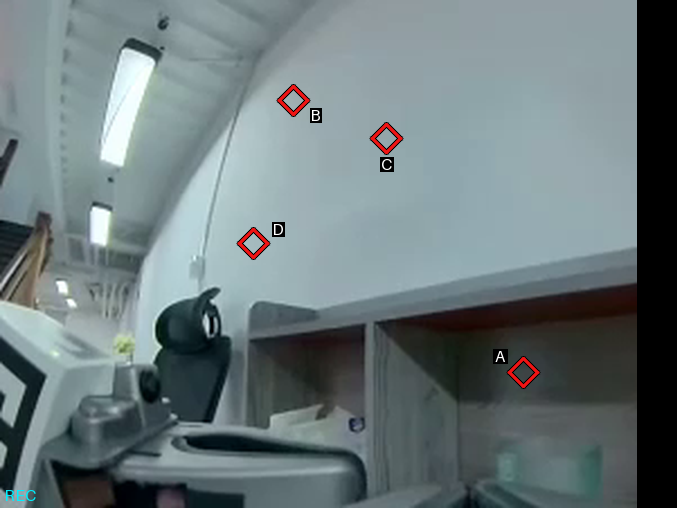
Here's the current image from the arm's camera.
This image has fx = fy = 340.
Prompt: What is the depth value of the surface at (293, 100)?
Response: 113.1 cm

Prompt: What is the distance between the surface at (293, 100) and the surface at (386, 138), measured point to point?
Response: 61.5 cm

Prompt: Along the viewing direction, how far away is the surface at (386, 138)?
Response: 62.3 cm

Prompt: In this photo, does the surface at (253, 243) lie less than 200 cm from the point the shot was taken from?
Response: yes

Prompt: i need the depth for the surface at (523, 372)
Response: 28.9 cm

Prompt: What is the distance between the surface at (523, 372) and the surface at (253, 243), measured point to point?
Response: 86.1 cm

